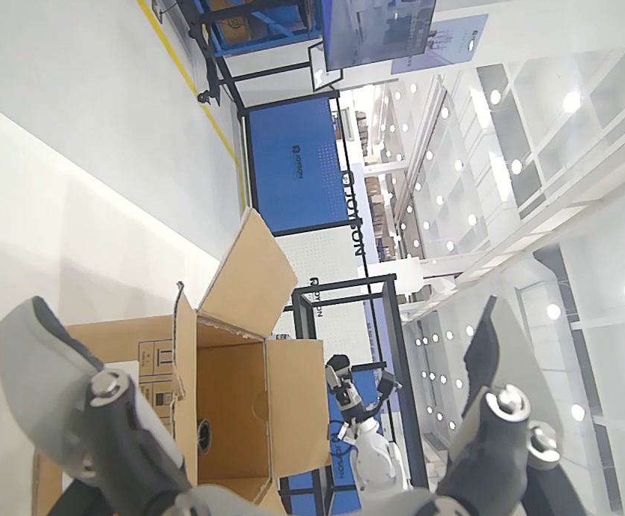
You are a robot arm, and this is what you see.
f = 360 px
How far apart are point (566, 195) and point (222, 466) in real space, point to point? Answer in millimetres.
Straight line: 5141 mm.
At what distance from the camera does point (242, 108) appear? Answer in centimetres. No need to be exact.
I'd estimate 390 cm.
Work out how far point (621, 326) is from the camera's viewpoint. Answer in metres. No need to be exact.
Roughly 4.34 m.
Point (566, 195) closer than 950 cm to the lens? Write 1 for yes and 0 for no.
1
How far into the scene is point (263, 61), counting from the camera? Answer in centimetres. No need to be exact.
Close to 346 cm.
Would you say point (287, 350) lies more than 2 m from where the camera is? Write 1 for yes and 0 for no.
0
